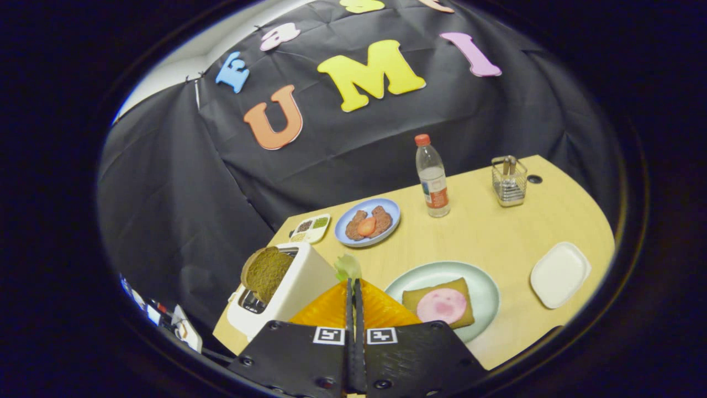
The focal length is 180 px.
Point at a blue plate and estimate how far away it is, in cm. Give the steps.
Position in the image: (367, 205)
Edge pixels: (337, 238), (399, 207)
Apparent span = √((399 - 337)² + (238 - 207)²) = 69 px
True span ≈ 21.4 cm
Distance = focal length · true span / apparent span = 180 · 21.4 / 69 = 55.8 cm
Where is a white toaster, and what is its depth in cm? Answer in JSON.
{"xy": [310, 279], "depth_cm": 23.9}
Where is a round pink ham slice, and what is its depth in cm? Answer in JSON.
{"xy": [443, 303], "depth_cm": 21.6}
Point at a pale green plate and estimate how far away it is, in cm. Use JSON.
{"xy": [438, 272], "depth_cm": 29.1}
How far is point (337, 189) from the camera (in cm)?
83.8
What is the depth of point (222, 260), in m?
0.704
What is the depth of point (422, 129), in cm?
61.6
